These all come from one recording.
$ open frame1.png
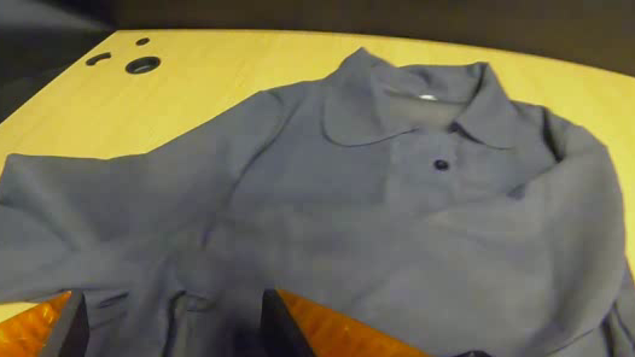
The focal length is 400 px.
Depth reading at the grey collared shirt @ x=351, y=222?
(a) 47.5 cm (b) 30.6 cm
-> b
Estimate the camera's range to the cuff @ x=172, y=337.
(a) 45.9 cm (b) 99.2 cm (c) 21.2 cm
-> c
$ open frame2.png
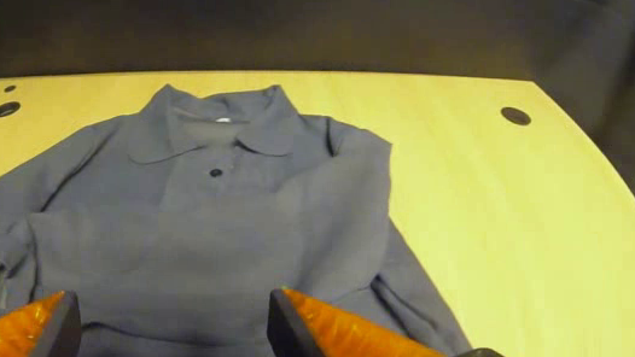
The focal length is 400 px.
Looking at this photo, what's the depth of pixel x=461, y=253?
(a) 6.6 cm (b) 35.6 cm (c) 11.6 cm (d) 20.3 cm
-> b
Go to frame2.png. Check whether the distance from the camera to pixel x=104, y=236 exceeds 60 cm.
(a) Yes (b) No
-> b
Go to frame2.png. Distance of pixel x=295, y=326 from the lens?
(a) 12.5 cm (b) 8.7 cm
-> a
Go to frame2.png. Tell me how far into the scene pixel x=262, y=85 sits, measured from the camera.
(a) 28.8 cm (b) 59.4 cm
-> b
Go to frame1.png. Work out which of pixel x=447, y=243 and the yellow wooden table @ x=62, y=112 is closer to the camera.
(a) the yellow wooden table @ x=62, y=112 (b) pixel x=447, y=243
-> b
